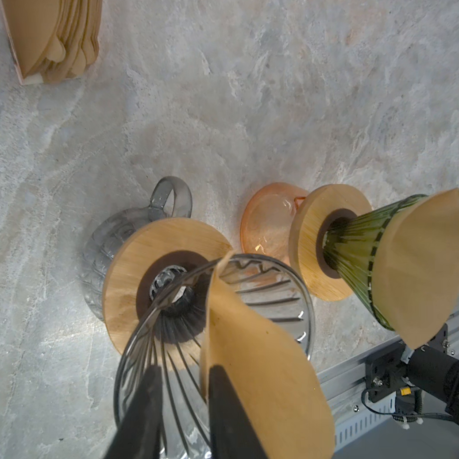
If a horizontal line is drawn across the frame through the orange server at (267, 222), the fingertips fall below it.
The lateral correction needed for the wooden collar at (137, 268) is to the left.
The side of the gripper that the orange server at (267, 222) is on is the right.
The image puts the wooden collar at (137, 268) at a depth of 0.19 metres.
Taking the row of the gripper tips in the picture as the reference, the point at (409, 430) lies below it.
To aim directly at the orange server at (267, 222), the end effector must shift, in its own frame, down.
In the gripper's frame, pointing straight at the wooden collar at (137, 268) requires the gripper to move down.
